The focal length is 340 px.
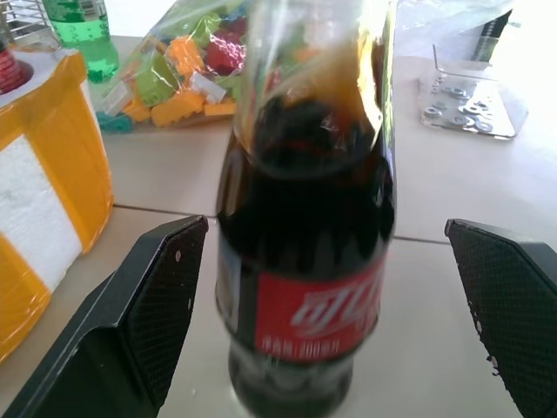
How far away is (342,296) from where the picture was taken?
0.291 feet

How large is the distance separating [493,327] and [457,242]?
0.98 inches

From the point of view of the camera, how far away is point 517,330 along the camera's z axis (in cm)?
7.0

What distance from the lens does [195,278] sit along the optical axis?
3.42 inches

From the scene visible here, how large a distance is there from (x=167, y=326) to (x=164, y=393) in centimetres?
1.3

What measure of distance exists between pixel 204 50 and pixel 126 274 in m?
0.292

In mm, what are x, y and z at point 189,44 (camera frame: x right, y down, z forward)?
(-77, -147, 308)

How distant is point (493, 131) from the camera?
35.9 centimetres

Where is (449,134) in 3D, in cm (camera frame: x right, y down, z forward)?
(18.3, -7.6, 35.6)

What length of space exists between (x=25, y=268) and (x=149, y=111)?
0.198m

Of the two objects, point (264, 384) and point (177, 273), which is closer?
point (177, 273)

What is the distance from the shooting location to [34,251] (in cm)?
16.2

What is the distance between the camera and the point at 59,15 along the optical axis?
365mm

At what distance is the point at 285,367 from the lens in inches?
4.00

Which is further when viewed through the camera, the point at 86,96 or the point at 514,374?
the point at 86,96

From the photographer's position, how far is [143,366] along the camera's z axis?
2.45 inches

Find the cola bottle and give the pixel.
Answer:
(305, 226)

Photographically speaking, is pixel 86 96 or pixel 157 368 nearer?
pixel 157 368
